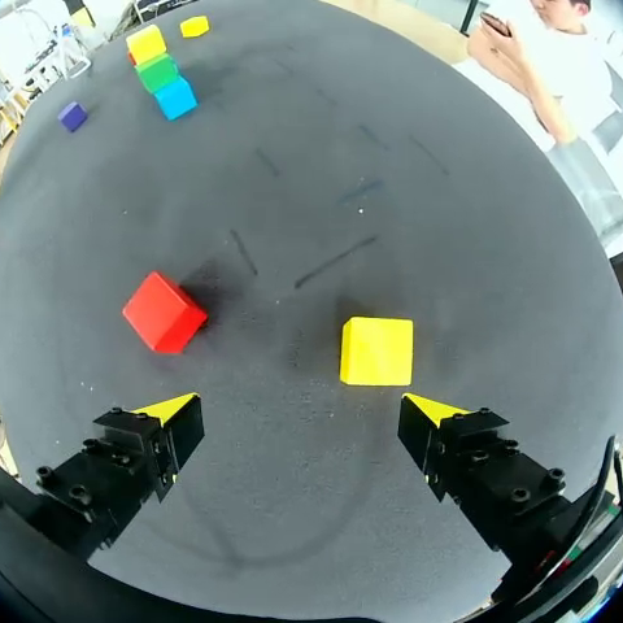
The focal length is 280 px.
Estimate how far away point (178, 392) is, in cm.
14.1
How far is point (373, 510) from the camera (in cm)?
12.6
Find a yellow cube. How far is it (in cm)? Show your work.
Pixel: (377, 352)
Endpoints: (376, 317), (376, 386)
Apparent size = 386 − 317 = 69 px
Physical size ≈ 3.1 cm
Depth = focal length × physical size / apparent size = 280 × 3.1 / 69 = 12.6 cm
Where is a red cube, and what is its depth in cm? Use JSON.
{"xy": [162, 313], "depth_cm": 12.1}
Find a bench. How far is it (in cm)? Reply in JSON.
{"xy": [304, 170], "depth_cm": 17.4}
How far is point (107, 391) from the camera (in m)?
0.139
